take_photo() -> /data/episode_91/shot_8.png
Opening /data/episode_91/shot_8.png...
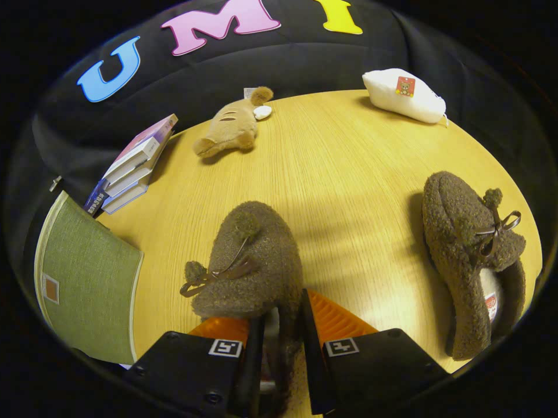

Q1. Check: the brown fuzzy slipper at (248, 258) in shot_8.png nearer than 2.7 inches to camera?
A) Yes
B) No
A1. B

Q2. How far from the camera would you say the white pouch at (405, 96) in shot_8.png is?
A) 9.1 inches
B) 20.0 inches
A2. A

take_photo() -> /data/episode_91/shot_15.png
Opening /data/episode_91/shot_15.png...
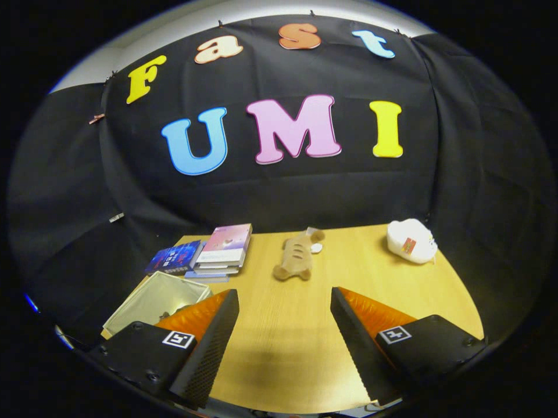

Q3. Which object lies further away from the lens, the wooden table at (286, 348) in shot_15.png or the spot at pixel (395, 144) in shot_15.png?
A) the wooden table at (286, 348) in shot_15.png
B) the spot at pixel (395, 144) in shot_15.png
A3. B

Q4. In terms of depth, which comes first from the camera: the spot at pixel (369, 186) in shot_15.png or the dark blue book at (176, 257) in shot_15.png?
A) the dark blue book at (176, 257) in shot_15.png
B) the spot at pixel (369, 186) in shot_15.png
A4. A

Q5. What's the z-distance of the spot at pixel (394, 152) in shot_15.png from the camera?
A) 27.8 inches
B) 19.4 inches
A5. A

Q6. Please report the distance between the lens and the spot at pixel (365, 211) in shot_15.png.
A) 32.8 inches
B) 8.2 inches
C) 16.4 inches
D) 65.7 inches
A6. A

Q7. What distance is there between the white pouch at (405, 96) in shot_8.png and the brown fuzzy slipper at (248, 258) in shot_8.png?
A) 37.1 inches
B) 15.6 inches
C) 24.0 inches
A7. B

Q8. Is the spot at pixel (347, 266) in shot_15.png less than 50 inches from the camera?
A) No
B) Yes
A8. B

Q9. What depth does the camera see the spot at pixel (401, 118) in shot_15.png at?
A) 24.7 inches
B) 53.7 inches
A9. A

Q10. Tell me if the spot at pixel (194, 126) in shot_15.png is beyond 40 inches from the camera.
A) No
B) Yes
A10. A

